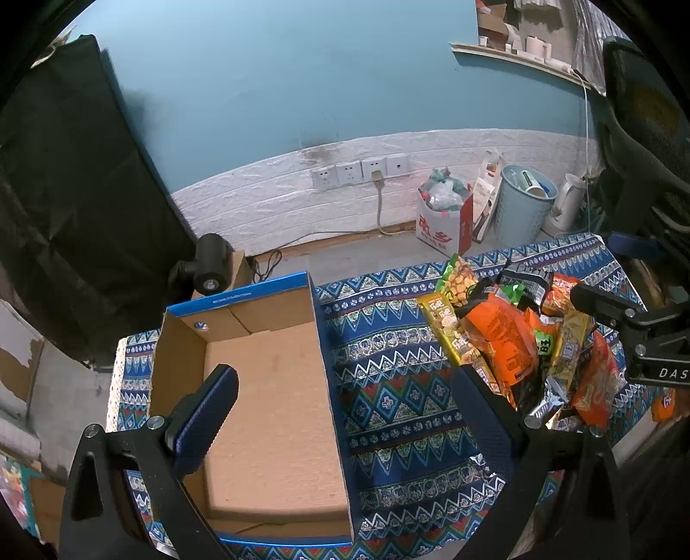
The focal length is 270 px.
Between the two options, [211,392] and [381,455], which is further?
[381,455]

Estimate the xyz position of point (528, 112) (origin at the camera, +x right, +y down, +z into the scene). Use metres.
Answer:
(0.707, -0.680, 0.647)

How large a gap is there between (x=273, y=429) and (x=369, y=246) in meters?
0.82

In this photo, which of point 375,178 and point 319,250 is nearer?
point 375,178

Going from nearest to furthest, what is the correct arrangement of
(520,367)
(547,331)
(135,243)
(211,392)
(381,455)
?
(211,392)
(520,367)
(381,455)
(547,331)
(135,243)

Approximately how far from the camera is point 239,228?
929 millimetres

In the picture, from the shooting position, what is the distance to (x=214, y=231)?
3.007ft

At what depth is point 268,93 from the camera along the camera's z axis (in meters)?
0.58

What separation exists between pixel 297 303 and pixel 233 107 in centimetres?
64.6

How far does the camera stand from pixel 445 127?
72.2cm

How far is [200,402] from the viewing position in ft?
0.24

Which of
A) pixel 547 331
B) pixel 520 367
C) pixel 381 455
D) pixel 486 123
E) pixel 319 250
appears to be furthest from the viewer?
pixel 319 250

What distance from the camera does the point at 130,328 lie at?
1.751ft

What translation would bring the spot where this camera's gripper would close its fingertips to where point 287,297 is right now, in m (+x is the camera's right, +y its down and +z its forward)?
(-0.074, -0.024, 0.221)

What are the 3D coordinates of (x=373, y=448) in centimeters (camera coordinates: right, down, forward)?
(3.7, 19.3, 28.1)

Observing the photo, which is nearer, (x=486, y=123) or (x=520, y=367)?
(x=520, y=367)

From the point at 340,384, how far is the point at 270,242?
0.79m

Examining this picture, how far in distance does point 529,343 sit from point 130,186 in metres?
0.95

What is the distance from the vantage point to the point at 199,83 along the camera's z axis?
1.618 feet

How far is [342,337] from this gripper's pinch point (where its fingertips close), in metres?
0.26

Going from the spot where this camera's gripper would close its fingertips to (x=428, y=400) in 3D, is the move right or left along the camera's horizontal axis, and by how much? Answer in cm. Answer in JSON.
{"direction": "right", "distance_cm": 10.8}

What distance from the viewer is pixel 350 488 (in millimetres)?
191

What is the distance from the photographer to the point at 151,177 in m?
0.63

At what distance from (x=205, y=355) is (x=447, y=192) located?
81.0 centimetres

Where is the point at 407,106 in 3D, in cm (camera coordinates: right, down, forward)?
(20.1, -57.3, 66.3)

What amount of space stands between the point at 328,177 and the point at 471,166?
539 mm

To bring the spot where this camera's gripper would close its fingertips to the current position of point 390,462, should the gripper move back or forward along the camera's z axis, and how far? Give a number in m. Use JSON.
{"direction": "forward", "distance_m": 0.132}
